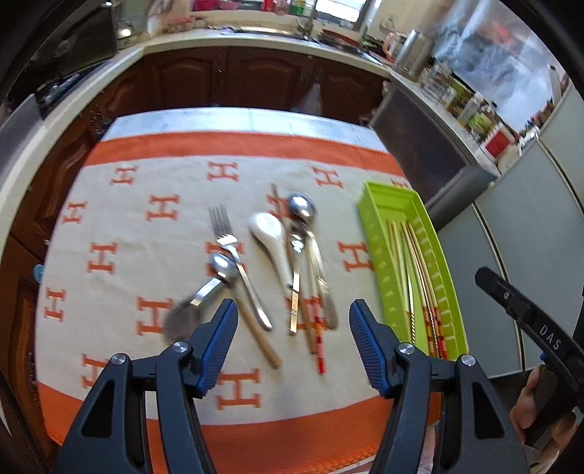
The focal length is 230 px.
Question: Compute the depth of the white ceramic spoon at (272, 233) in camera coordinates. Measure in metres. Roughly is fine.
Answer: 0.27 m

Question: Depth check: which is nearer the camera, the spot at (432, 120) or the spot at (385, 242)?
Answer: the spot at (385, 242)

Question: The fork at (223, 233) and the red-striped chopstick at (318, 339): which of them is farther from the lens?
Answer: the fork

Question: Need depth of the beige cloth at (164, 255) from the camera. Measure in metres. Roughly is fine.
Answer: 0.24 m

